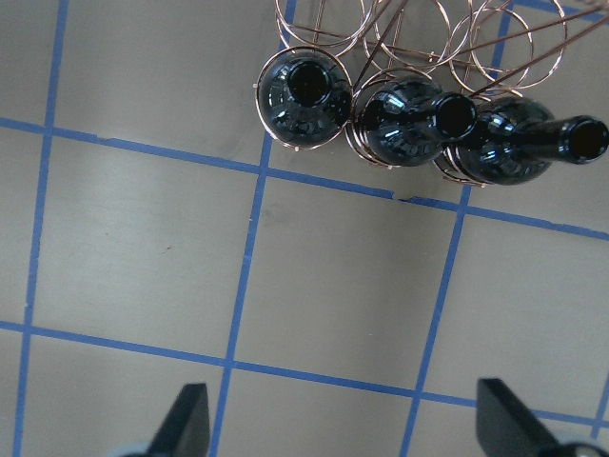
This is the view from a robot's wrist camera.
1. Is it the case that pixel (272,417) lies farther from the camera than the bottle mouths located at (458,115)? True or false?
true
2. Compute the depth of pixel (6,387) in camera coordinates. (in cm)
around 53.3 cm
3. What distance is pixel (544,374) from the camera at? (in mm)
around 545 mm
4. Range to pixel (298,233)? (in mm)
around 512 mm
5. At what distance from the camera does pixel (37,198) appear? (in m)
around 0.501 m
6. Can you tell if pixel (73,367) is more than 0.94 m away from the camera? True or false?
false
